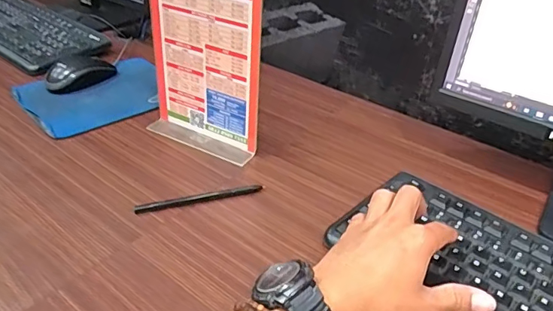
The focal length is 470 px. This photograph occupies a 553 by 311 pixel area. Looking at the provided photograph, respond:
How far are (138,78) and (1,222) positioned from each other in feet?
1.137

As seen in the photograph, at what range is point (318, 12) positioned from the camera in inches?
29.33

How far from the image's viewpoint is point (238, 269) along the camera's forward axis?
42.0 centimetres

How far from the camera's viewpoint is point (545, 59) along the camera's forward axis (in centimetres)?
47.5

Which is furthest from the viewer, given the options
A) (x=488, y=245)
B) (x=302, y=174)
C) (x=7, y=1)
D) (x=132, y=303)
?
(x=7, y=1)

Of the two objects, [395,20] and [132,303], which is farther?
[395,20]

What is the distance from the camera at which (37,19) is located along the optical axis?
0.875 meters

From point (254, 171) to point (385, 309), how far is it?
0.260 metres

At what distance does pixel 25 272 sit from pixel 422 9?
1.857 feet

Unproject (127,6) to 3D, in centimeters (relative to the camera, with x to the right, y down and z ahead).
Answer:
(-33.1, -33.0, 102.6)

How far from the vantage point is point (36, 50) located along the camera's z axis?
76.5 cm

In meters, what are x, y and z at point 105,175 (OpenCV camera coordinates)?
(-0.191, 0.023, 0.515)

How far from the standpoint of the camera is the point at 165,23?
0.548m

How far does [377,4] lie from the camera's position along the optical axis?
67.8 centimetres

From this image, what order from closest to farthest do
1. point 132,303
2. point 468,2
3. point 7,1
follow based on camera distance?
point 132,303
point 468,2
point 7,1

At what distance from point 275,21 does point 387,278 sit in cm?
58.1

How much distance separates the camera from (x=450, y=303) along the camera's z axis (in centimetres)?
35.2

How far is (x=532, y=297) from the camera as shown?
38.9 centimetres

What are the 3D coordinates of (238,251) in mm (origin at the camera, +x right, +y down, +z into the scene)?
(-36, 89, 437)

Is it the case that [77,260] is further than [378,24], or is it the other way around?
[378,24]

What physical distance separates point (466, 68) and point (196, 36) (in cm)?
30.5

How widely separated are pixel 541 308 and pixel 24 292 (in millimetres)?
422

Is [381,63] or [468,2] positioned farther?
[381,63]
